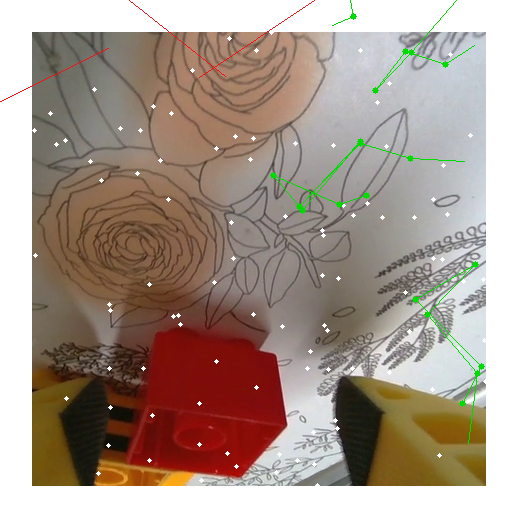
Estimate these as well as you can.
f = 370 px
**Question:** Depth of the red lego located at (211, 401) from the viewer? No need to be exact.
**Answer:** ~8 cm

